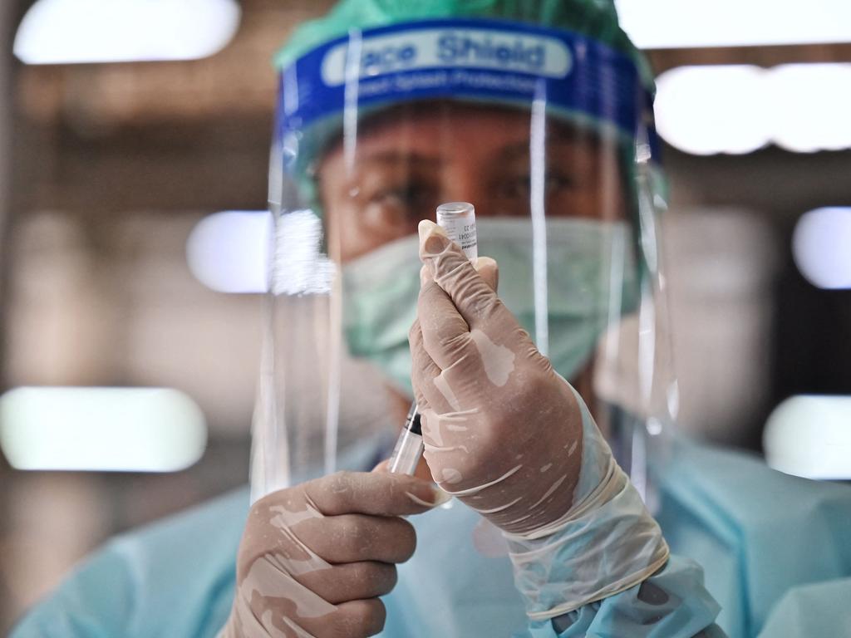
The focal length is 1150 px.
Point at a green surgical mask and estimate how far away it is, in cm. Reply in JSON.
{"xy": [509, 241], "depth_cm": 56.2}
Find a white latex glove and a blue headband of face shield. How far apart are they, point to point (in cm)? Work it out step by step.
White latex glove: pixel (523, 442), depth ≈ 44.4 cm
Blue headband of face shield: pixel (454, 76), depth ≈ 56.3 cm
Difference in the image plane ≈ 16.8 cm
Depth difference = 56.3 - 44.4 = 11.9 cm
Distance = √(difference in the image plane² + depth difference²) = √(16.8² + 11.9²) = 20.6 cm
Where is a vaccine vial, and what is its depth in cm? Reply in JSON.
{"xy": [459, 225], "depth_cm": 48.0}
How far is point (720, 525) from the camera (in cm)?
59.5
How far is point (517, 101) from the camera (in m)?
0.570
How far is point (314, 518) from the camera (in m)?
0.501
